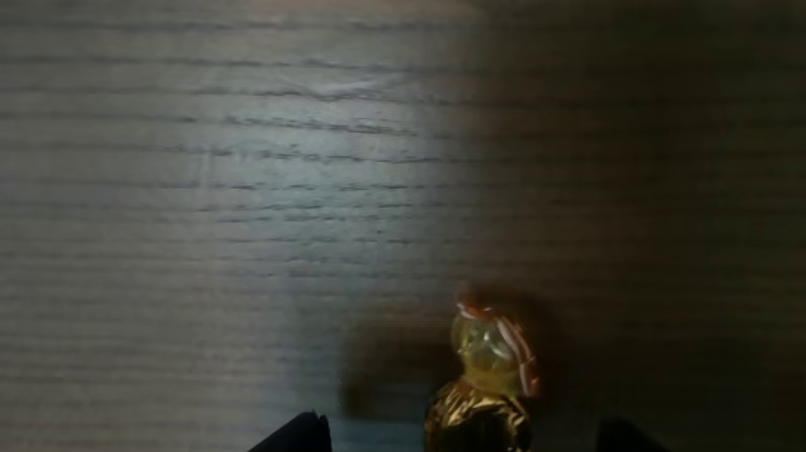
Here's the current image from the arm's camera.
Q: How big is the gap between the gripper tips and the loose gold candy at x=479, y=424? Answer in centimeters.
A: 0.5 cm
